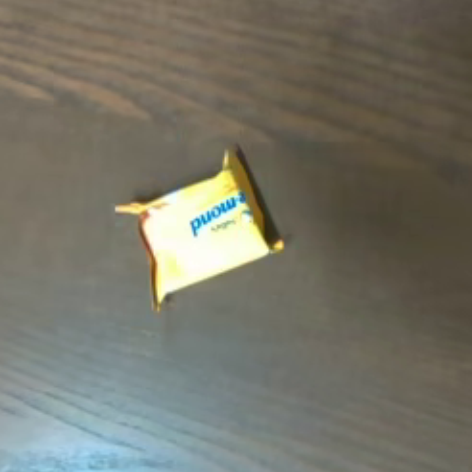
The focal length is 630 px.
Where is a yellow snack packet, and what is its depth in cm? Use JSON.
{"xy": [200, 223], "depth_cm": 32.0}
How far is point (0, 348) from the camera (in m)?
0.350
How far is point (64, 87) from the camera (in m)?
0.374
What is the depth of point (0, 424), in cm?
34.2
